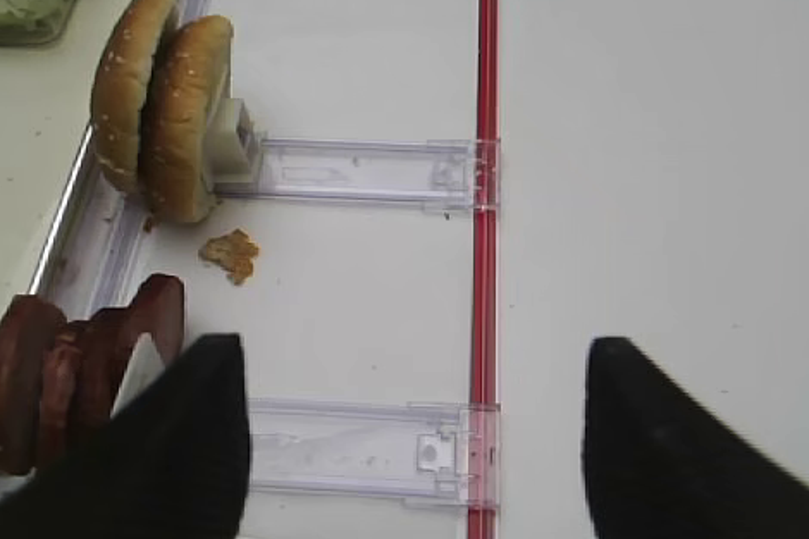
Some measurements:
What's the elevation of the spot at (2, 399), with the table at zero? about 6.9 centimeters
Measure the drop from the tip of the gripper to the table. about 21.4 centimeters
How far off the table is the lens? about 33.0 centimeters
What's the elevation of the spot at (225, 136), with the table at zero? about 4.0 centimeters
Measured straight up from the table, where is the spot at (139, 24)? about 9.4 centimeters
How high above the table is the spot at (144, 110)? about 7.1 centimeters
